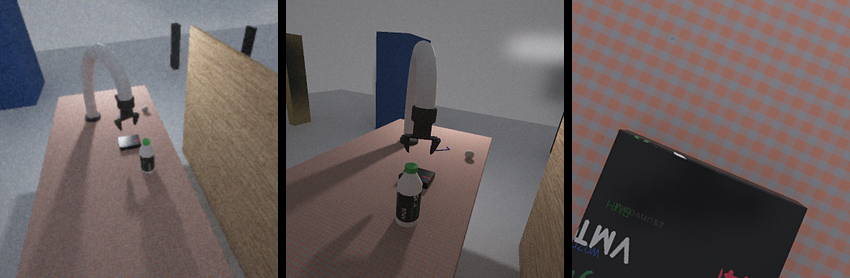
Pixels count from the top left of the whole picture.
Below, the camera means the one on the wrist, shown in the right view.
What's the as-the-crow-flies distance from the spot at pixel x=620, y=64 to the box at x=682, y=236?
100mm

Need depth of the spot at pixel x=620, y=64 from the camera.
211mm

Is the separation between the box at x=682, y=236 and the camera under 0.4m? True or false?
true

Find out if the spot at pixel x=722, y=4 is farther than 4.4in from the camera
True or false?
true

